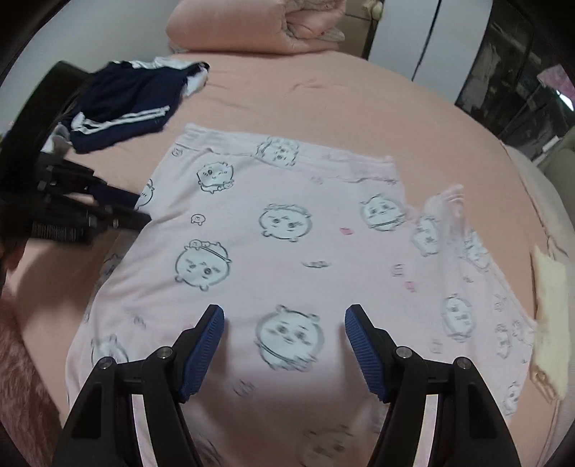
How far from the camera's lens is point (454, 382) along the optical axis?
2.05 inches

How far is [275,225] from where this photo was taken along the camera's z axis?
174mm

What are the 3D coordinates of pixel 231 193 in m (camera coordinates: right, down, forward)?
(-0.049, -0.045, 0.186)

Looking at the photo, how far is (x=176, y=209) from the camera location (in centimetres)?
17.3

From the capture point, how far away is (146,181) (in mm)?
187

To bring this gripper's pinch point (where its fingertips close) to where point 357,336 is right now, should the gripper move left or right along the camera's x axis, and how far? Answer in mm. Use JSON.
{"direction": "right", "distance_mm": 34}

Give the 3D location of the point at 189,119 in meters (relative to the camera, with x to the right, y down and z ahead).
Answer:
(-0.137, -0.177, 0.253)

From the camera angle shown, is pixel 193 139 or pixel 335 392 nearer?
pixel 335 392

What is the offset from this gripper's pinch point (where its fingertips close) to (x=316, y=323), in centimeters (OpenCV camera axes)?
(1.8, 1.4, 0.9)

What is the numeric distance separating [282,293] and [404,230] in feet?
0.42

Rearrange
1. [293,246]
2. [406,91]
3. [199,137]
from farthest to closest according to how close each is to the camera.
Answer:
[406,91] → [199,137] → [293,246]

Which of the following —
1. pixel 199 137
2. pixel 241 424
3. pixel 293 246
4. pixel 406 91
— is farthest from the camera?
pixel 406 91

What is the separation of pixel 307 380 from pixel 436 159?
0.34 metres

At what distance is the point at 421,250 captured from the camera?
0.18 m

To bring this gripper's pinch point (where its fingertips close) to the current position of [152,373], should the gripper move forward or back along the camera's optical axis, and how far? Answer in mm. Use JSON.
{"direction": "back", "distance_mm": 71}

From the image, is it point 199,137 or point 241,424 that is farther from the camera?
point 199,137

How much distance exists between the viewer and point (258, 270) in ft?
0.50

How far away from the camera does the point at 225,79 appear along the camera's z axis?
0.35m

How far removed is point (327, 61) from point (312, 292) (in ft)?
2.37

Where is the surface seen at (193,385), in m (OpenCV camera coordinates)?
(-0.036, 0.053, 0.067)

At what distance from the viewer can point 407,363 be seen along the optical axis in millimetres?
66

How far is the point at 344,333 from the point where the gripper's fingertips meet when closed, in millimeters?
44

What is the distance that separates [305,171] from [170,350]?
0.625ft

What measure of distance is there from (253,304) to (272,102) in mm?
301

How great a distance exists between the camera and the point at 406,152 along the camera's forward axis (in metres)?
0.26
